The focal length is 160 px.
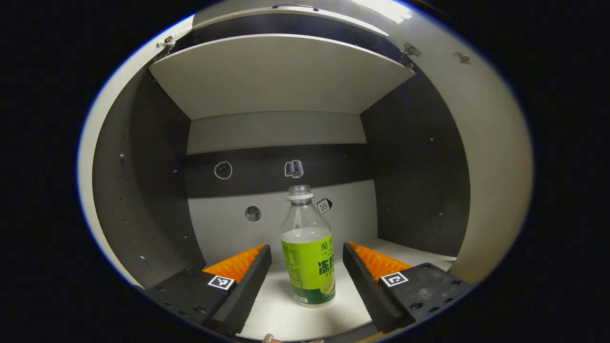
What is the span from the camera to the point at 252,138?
35.0cm

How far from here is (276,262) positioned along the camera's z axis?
0.33 m

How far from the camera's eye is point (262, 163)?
0.35 meters

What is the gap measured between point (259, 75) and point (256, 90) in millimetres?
52

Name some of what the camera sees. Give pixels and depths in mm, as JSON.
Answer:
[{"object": "cabinet", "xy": [281, 76], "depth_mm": 235}]

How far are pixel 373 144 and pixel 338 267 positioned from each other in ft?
1.26

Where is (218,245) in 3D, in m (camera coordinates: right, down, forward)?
(-0.214, 0.201, 0.294)

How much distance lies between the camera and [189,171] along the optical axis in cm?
30.0

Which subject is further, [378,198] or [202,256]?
[378,198]

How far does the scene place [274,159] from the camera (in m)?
0.36

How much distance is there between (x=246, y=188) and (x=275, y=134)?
6.53 inches

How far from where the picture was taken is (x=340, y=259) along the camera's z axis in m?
0.33

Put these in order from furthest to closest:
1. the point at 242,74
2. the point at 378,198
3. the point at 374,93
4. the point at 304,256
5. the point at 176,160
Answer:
the point at 378,198, the point at 374,93, the point at 176,160, the point at 242,74, the point at 304,256

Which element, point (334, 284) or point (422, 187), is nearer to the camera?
point (334, 284)

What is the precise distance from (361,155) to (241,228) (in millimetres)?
391

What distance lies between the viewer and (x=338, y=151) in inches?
15.73

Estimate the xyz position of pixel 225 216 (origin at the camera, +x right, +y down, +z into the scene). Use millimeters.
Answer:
(-186, 113, 311)

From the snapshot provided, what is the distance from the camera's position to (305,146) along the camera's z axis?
1.240 ft
